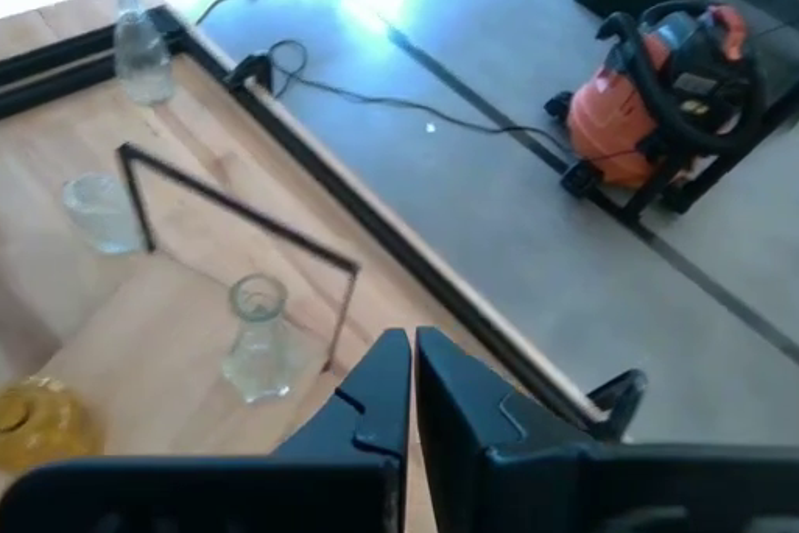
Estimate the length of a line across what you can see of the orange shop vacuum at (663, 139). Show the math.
Real span ~ 69.9 cm
Edge pixels: (639, 20), (679, 211)
Apparent span = sqrt((679 - 639)**2 + (211 - 20)**2) = 195 px
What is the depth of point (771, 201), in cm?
203.8
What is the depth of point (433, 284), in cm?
55.4
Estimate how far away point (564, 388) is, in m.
0.51
